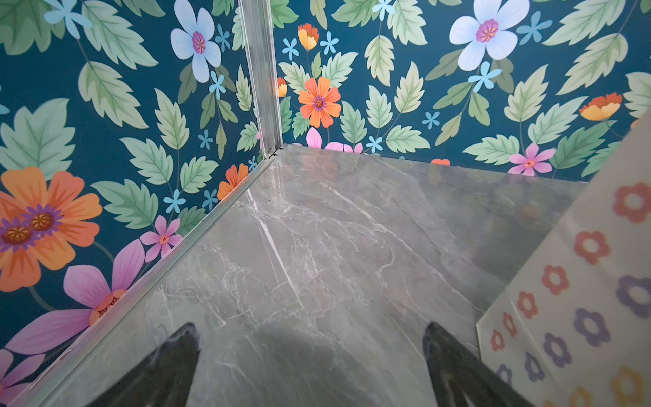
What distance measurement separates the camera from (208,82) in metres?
0.34

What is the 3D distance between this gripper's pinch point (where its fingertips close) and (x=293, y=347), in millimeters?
104

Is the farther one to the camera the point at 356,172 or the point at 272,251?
the point at 356,172

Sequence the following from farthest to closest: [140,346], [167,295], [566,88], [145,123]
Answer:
[566,88] → [145,123] → [167,295] → [140,346]

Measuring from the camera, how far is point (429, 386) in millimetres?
161

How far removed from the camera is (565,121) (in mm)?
338

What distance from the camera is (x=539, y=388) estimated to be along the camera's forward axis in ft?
0.40

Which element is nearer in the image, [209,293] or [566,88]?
[209,293]

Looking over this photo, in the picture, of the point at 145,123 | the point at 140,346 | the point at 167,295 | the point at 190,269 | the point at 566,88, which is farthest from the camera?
the point at 566,88

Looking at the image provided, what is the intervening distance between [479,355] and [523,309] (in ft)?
0.20

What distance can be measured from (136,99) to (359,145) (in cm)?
35.8

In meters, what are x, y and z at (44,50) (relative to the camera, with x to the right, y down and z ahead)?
(-0.218, -0.120, 0.185)

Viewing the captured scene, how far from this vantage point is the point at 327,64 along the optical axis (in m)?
0.41

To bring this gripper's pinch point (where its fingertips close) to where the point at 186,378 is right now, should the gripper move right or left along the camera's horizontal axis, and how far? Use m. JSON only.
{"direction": "left", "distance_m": 0.046}

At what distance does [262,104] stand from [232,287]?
356 millimetres

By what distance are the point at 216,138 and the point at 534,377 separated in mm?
425

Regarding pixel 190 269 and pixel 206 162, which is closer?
pixel 190 269

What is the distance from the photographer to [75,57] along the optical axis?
203 millimetres

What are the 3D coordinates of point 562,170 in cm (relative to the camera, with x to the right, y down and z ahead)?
(40.8, -5.4, 37.0)

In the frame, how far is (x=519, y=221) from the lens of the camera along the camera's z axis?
0.28m

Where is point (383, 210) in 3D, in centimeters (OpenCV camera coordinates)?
(9.5, 0.6, 30.6)

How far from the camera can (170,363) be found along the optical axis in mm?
75

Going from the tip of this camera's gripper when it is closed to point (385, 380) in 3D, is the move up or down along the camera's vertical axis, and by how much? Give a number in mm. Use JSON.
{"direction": "down", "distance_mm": 67}

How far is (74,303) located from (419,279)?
350 millimetres

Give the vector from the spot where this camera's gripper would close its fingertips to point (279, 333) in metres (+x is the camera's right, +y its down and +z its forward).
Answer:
(-0.026, 0.049, 0.096)

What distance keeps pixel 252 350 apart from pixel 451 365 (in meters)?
0.15

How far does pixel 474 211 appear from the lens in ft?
0.99
